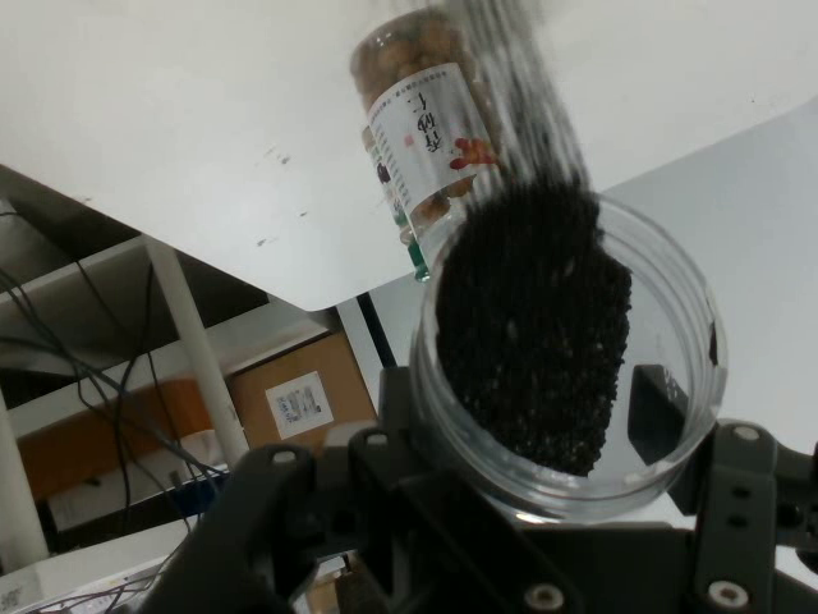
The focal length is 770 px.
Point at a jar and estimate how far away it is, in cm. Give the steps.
Position in the image: (427, 105)
Opposite edges: (381, 152), (491, 109)
Span in pixels = sqrt((491 - 381)**2 + (152 - 109)**2) = 118 px
Real span ~ 5.8 cm
Distance = focal length * real span / span in pixels = 770 * 5.8 / 118 = 37.8 cm
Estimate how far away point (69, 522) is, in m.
1.256
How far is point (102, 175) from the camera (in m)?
0.414
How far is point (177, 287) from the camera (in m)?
1.229
